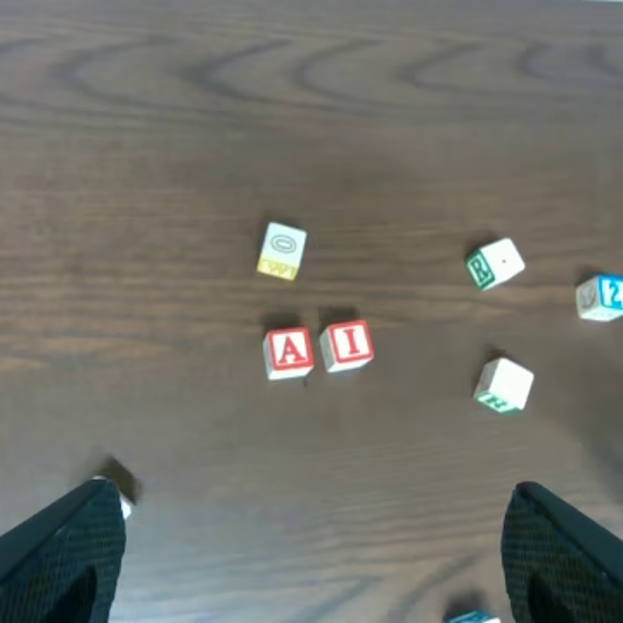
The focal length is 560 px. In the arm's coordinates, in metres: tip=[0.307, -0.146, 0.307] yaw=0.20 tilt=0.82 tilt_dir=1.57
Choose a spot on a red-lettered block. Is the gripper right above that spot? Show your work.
Red-lettered block: at (288, 345)
Where the gripper would land: (209, 509)
Gap right in the image ≈ 0.046 m
Gap up in the image ≈ 0.112 m
Image right, in the arm's axes = (cos(yaw), sin(yaw)) = (cos(0.20), sin(0.20)) = (0.980, 0.199)
Image up, in the arm's axes = (-sin(yaw), cos(yaw)) = (-0.199, 0.980)
Move = gap right · image right + gap up · image up = 0.046 · (0.980, 0.199) + 0.112 · (-0.199, 0.980) = (0.023, 0.119) m
Target = tip + move = (0.307, -0.146) + (0.023, 0.119) = (0.330, -0.027) m
Distance to move = √(0.023² + 0.119²) = 0.121 m
Lined up (within 0.02 m)? 0.121 ≥ 0.02, so no
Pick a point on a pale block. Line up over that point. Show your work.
Pale block: at (502, 390)
Where the gripper would land: (209, 509)
Gap right in the image ≈ 0.211 m
Gap up in the image ≈ 0.088 m
Image right, in the arm's axes = (cos(yaw), sin(yaw)) = (cos(0.20), sin(0.20)) = (0.980, 0.199)
Image up, in the arm's axes = (-sin(yaw), cos(yaw)) = (-0.199, 0.980)
Move = gap right · image right + gap up · image up = 0.211 · (0.980, 0.199) + 0.088 · (-0.199, 0.980) = (0.189, 0.128) m
Target = tip + move = (0.307, -0.146) + (0.189, 0.128) = (0.496, -0.018) m
Distance to move = √(0.189² + 0.128²) = 0.228 m
Already lined up (within 0.02 m)? 0.228 ≥ 0.02, so no
